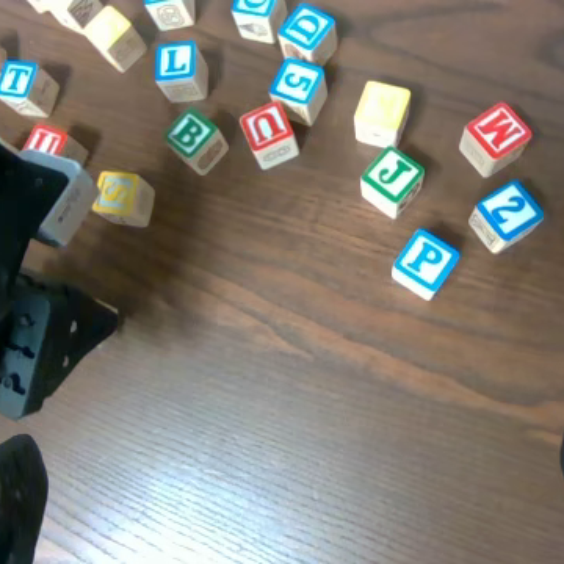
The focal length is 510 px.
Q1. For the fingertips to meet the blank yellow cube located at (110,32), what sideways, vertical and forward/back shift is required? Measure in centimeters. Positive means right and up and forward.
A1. [-13.7, 8.3, 35.5]

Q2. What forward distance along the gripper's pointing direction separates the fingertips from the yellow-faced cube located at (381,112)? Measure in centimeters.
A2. 27.8

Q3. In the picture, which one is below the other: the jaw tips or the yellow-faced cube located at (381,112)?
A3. the jaw tips

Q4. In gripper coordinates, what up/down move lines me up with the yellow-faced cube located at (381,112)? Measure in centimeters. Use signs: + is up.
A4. 3.3

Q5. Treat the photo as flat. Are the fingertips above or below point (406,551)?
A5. above

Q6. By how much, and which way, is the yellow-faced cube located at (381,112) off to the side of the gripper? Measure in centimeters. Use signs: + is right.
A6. 6.0

